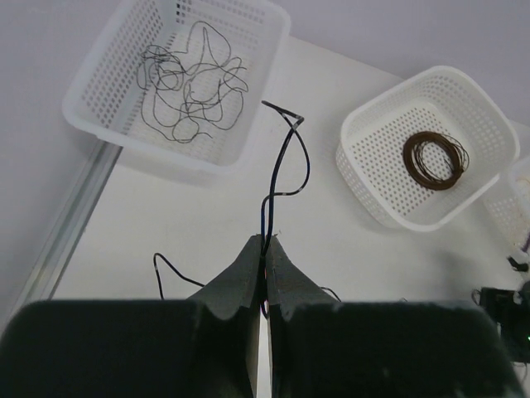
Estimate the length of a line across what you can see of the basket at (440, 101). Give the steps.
Physical size ≈ 24.4 cm
Edge pixels: (381, 94), (469, 204)
Apparent size = √((469 - 381)² + (204 - 94)²) = 141 px
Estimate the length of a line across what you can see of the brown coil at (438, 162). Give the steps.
Physical size ≈ 12.7 cm
Edge pixels: (411, 135), (456, 181)
Apparent size = √((456 - 411)² + (181 - 135)²) = 64 px
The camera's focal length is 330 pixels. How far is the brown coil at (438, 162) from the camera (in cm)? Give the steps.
Distance = focal length × physical size / apparent size = 330 × 12.7 / 64 = 65.5 cm
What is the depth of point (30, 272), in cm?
48.1
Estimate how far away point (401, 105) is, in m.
0.678
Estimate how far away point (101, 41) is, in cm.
48.1
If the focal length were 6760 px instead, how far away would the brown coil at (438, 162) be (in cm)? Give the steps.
Distance = focal length × physical size / apparent size = 6760 × 12.7 / 64 = 1341.4 cm
